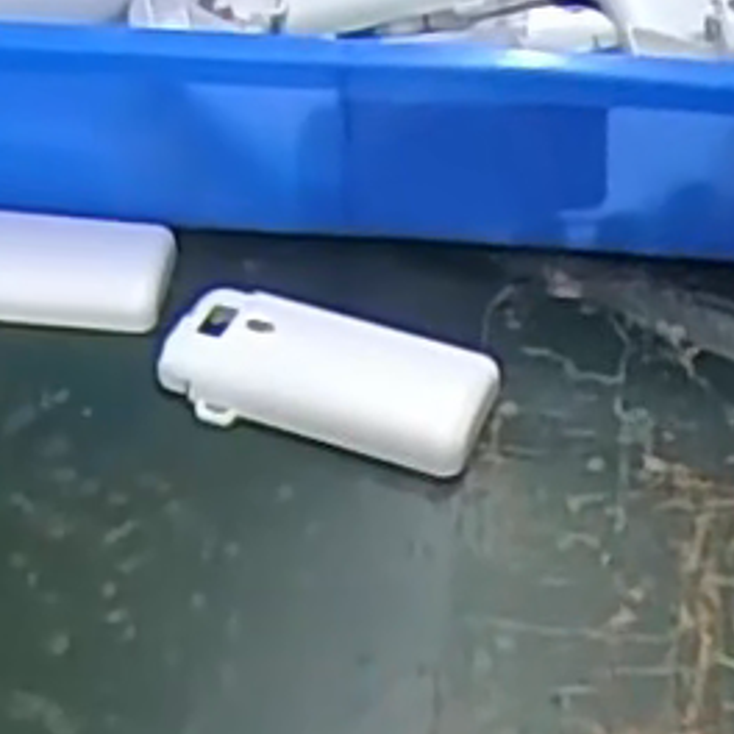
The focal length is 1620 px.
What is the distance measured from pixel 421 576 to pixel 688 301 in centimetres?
14.3

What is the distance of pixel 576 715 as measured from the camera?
0.391m

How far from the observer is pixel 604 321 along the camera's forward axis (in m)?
0.504

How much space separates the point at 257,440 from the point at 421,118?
0.353ft

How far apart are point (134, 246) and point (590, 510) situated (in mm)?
169

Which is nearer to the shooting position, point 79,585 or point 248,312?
point 79,585

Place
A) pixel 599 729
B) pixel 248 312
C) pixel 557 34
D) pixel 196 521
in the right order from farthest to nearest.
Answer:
pixel 557 34
pixel 248 312
pixel 196 521
pixel 599 729

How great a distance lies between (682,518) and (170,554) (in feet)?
0.446

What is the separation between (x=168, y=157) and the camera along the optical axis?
49.7 centimetres

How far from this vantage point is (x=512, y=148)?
0.489m

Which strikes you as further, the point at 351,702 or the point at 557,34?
the point at 557,34

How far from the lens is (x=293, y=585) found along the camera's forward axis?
0.419 metres

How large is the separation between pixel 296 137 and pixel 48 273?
0.289ft

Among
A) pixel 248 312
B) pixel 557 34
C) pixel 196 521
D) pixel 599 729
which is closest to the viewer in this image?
pixel 599 729

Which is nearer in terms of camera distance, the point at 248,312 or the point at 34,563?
the point at 34,563

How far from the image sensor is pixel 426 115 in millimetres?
479

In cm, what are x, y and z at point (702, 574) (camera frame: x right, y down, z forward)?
(8.7, 5.3, 42.6)

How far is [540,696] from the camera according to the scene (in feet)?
1.298

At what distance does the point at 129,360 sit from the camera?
47.9cm

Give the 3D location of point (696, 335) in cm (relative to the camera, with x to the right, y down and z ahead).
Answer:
(10.1, -1.0, 49.9)

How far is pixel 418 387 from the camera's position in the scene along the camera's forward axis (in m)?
0.466

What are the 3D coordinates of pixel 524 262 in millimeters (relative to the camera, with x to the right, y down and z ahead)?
(51, -34, 521)
